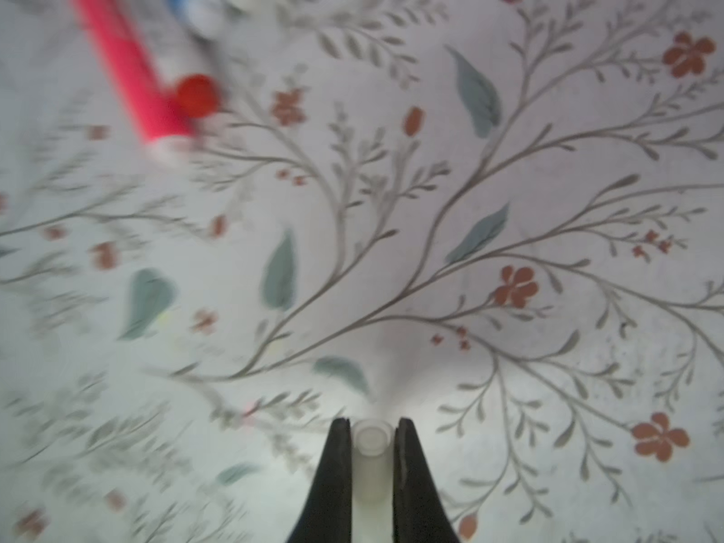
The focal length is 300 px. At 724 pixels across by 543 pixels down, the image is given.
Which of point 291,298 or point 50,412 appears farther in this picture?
point 50,412

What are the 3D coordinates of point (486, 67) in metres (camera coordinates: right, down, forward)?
(0.044, -0.068, 0.104)

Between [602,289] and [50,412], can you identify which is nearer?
[602,289]

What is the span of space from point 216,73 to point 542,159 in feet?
0.411

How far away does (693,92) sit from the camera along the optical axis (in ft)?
0.315

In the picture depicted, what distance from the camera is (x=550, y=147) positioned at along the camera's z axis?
0.341 feet

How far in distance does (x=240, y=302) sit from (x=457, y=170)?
98 mm

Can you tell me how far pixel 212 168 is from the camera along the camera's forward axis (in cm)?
12.1

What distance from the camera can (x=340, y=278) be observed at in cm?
12.0

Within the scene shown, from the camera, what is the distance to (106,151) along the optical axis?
126 millimetres

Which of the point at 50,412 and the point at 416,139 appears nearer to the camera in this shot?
the point at 416,139

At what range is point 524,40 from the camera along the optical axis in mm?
101

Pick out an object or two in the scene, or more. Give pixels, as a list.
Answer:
- tiny clear plastic tube cap [369, 452]

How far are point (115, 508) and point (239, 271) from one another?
122 mm

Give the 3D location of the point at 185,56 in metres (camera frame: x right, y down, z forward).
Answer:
(-0.060, -0.069, 0.105)

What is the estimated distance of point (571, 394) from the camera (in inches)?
4.45

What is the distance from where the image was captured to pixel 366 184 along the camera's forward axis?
114mm

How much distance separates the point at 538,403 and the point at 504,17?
132mm
